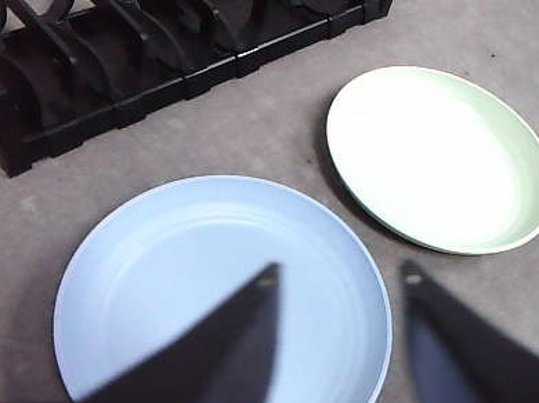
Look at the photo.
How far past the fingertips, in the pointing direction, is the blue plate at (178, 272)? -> 24.2 centimetres
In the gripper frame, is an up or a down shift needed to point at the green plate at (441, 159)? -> down
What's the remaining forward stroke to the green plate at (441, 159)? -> 39.2 centimetres
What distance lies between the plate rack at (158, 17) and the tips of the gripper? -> 44.7 centimetres
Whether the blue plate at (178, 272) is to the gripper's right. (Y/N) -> N
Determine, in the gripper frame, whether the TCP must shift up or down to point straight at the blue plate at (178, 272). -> down
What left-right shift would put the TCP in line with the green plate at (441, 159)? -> right 8.7 centimetres
